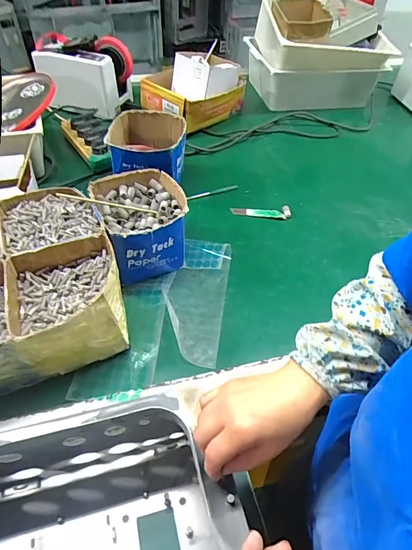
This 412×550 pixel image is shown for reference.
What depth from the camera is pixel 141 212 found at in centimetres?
60.7

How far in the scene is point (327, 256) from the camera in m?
0.679

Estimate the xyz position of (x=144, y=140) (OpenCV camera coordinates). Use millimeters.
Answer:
(-131, -287, 802)

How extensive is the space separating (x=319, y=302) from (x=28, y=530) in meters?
0.485

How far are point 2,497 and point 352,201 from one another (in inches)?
30.29

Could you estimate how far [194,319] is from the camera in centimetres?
58.7

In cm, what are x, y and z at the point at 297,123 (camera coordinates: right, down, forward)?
(23.9, -39.6, 98.3)

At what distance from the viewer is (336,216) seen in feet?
2.489

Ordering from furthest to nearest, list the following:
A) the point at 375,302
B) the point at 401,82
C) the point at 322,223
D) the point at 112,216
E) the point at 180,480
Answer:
the point at 401,82, the point at 322,223, the point at 112,216, the point at 180,480, the point at 375,302

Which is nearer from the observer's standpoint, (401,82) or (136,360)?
(136,360)

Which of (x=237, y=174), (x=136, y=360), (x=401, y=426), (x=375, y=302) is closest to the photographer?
(x=401, y=426)

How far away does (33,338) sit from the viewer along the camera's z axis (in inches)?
16.54

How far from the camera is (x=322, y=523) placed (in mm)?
364

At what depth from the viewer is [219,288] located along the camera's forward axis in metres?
0.627

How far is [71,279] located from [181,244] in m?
0.177

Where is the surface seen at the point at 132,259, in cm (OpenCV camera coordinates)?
(-11.3, -2.3, 57.5)

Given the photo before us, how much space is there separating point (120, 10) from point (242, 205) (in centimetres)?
219.7

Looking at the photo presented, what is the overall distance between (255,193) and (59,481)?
61.6cm

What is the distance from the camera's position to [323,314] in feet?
1.944

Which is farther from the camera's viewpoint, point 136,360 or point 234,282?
point 234,282

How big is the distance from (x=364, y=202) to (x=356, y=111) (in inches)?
16.67

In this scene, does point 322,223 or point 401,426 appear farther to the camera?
point 322,223

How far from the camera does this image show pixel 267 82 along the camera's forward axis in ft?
3.421
